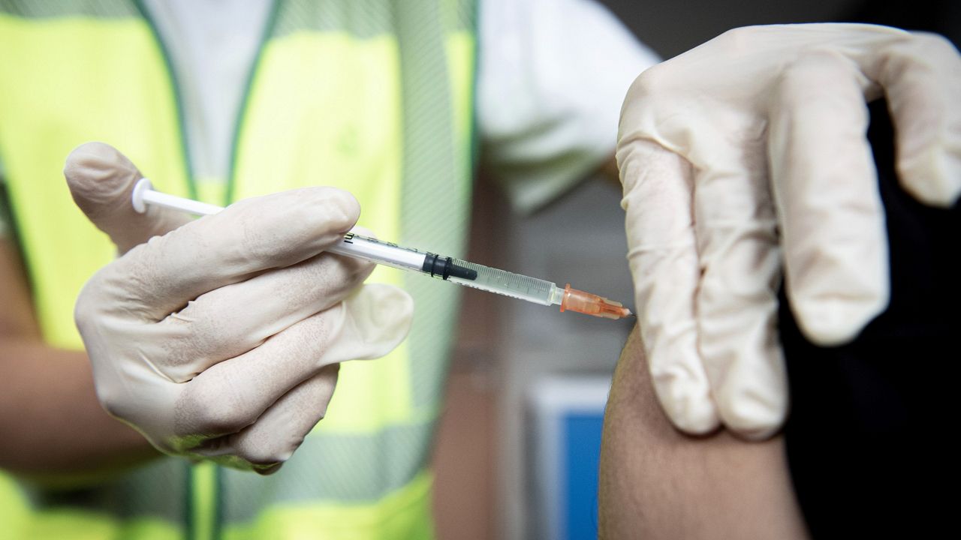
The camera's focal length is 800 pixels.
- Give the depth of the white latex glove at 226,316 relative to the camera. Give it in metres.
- 0.241 metres
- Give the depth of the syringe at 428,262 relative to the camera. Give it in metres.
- 0.249 metres
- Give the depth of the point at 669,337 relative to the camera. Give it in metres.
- 0.219 metres
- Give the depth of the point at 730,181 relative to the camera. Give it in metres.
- 0.218 metres
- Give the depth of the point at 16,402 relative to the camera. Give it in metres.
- 0.310 metres
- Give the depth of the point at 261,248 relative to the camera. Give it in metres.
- 0.235 metres
